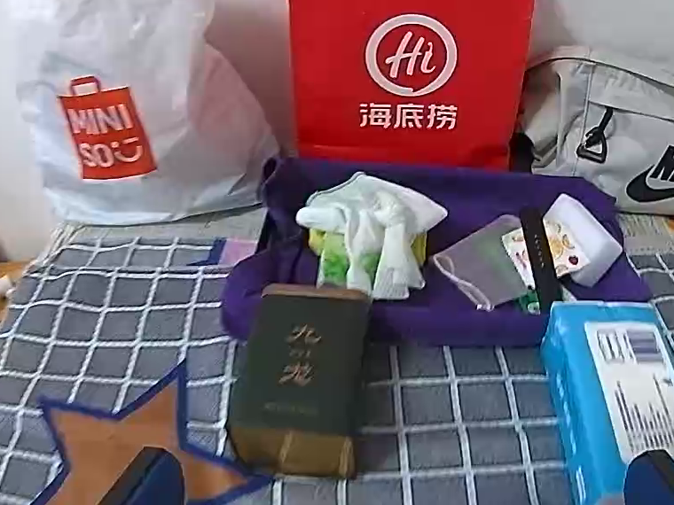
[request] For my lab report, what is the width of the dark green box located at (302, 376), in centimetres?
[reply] approx. 8.3 cm
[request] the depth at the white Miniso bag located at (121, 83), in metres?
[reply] approx. 0.378 m
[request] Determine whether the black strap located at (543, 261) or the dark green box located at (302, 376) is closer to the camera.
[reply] the dark green box
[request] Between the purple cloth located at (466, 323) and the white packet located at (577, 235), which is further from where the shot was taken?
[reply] the white packet
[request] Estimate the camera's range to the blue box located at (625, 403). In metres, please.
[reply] approx. 0.338 m
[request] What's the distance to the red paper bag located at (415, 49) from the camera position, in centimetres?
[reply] approx. 47.3 cm
